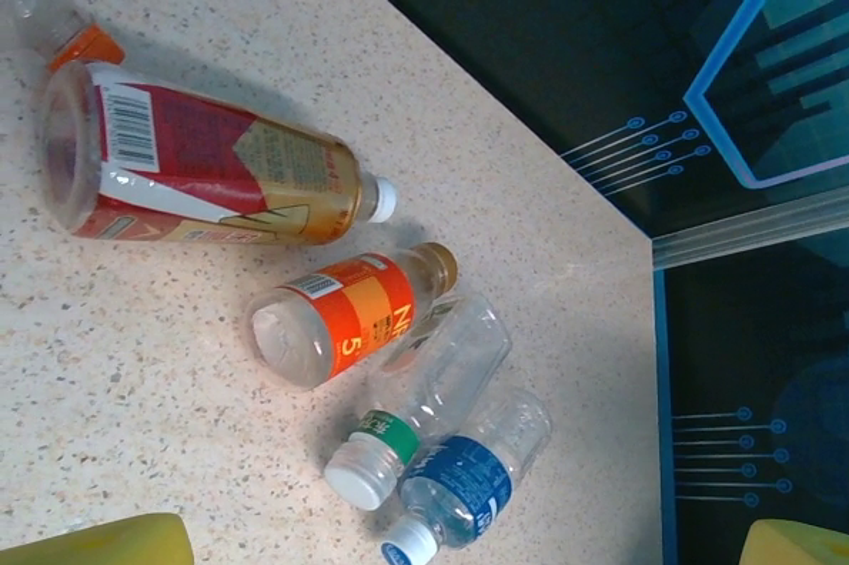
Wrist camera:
closest to claw, the blue-label bottle at <464, 485> or the orange-label bottle at <350, 314> - the orange-label bottle
the red-and-gold-label bottle at <200, 179> in-plane TCP correction - left by 12 cm, up by 3 cm
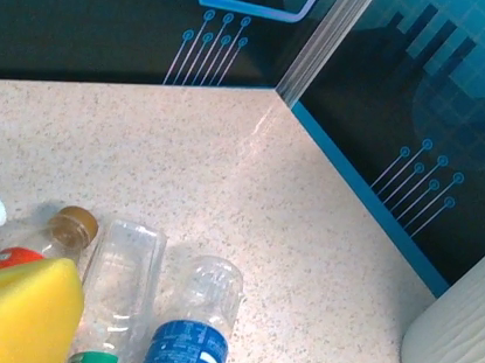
the blue-labelled bottle at <188, 347> in-plane TCP correction - left by 9 cm, down by 25 cm
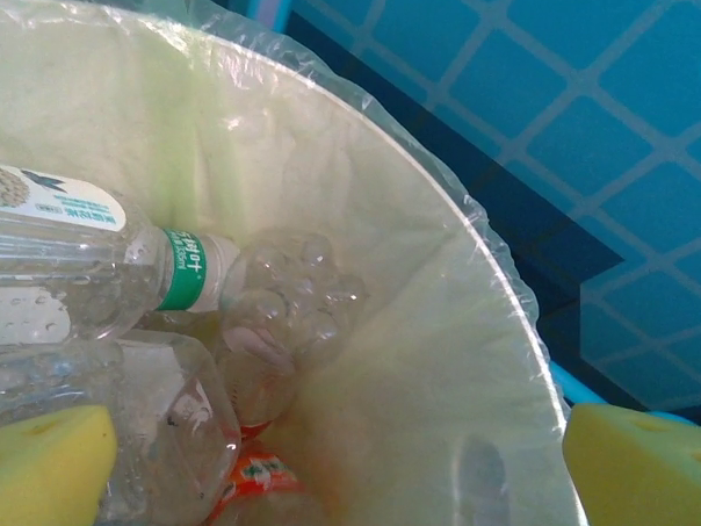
the bag at <340, 102> in-plane TCP correction - right by 0 cm, up by 5 cm
